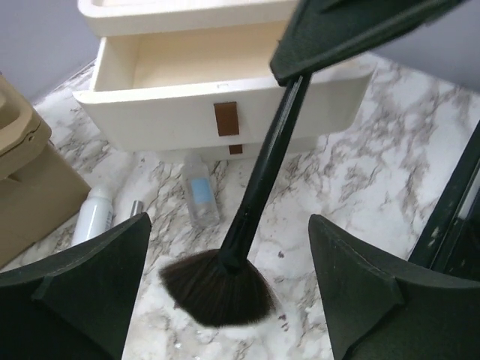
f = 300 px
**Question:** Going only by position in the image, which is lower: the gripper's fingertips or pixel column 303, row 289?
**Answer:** Pixel column 303, row 289 is lower in the image.

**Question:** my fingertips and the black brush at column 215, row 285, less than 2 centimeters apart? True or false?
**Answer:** false

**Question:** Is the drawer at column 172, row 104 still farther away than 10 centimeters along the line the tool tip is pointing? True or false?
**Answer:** true

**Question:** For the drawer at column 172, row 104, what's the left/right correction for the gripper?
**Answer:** With respect to the gripper tips, the lateral displacement of the drawer at column 172, row 104 is 5.4 centimeters to the left.

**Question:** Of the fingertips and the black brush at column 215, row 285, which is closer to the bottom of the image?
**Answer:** The black brush at column 215, row 285 is closer to the bottom edge than the fingertips.

